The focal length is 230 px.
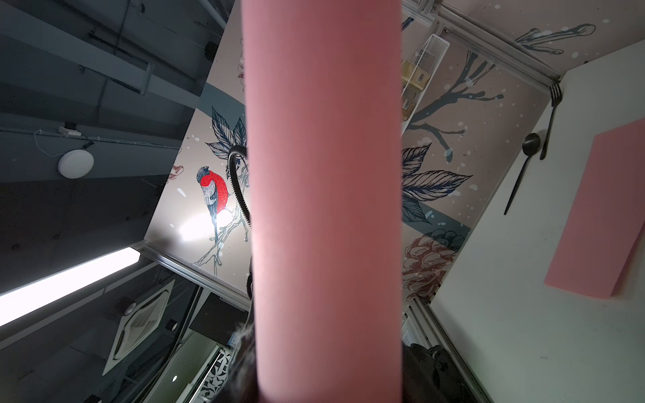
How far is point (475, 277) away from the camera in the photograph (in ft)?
1.869

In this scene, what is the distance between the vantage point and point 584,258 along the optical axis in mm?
375

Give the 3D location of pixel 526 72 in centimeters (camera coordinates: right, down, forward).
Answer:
(58.8, -34.2, 65.3)

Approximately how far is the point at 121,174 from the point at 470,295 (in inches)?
116.71

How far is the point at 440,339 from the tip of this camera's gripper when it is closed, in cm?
61.1

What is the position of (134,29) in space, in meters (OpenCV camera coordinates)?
(-1.873, -1.566, 2.236)

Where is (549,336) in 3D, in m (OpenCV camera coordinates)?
(0.370, 0.210, 0.370)

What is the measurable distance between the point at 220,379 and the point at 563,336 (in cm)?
51.8

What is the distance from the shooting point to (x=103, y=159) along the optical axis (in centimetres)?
202.4

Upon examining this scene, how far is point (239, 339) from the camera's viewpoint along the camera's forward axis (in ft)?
0.302

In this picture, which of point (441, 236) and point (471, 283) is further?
point (441, 236)

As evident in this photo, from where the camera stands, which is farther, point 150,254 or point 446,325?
point 150,254

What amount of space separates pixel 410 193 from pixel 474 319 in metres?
0.357

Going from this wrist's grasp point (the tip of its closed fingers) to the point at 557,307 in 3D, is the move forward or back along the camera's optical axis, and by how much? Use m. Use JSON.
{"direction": "forward", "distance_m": 0.283}

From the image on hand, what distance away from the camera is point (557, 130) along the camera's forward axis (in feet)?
1.771

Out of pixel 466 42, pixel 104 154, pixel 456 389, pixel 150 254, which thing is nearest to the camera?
pixel 456 389

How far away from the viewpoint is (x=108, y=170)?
211.4 centimetres

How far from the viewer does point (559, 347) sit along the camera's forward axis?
35.3 cm

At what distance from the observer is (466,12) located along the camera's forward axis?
62.2cm

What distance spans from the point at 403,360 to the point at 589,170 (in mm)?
594

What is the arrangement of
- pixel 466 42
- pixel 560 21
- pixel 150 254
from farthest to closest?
pixel 150 254 > pixel 466 42 > pixel 560 21

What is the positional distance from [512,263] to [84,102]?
10.836 feet

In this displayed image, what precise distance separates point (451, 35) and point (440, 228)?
541 millimetres

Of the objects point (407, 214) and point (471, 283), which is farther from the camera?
point (407, 214)

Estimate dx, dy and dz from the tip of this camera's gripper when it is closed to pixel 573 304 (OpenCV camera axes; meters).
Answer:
(0.398, 0.106, 0.265)

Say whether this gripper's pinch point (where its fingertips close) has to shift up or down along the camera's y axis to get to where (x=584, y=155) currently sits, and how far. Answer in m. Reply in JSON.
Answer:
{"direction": "up", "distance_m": 0.132}

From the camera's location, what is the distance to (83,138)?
1812 mm
